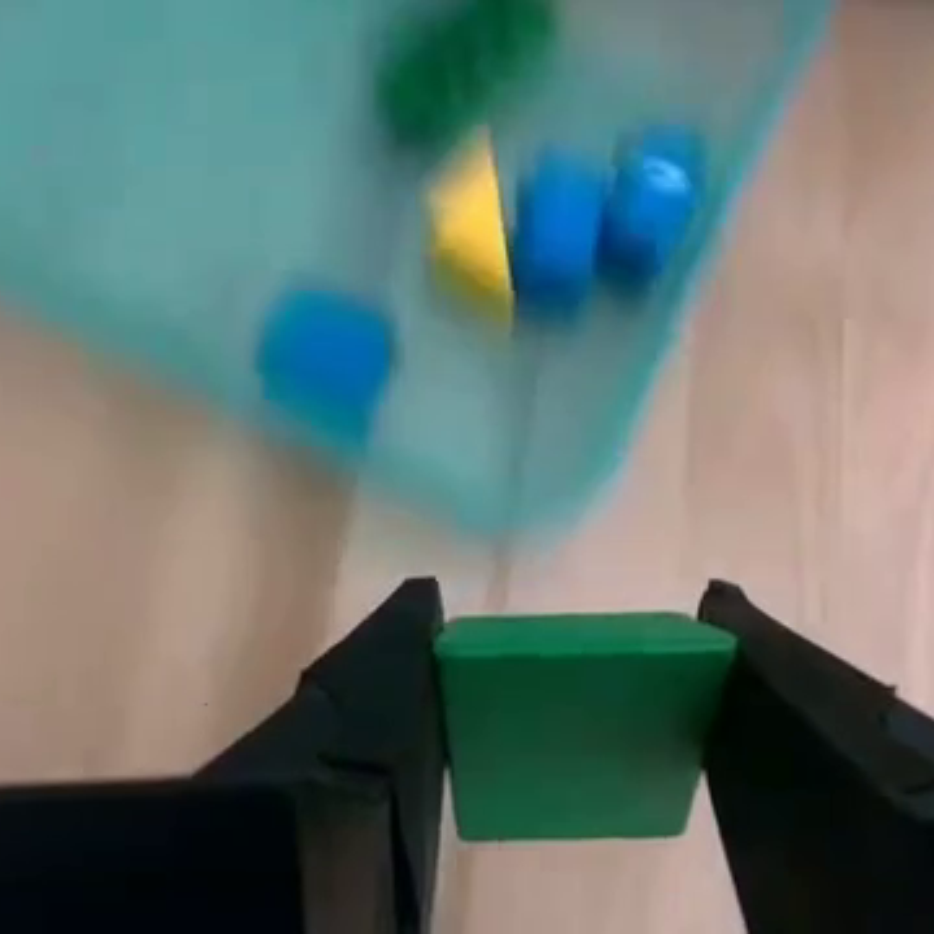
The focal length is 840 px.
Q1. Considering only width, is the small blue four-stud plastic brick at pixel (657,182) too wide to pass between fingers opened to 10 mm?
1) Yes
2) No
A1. 1

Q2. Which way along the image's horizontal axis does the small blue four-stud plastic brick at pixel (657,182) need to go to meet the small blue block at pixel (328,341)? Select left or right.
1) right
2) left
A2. 2

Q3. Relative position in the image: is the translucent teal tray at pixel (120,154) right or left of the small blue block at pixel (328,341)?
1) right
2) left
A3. 2

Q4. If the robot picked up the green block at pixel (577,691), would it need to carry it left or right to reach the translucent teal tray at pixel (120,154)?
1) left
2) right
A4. 1

